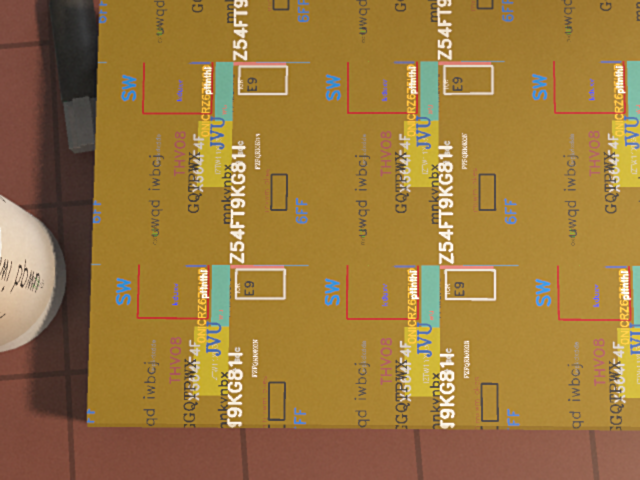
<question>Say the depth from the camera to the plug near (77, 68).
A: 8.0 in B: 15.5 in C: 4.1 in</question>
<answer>B</answer>
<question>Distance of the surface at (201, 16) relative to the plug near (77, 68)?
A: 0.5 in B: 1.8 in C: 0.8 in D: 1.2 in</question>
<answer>B</answer>
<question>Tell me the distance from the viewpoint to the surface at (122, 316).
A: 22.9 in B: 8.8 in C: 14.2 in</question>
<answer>C</answer>
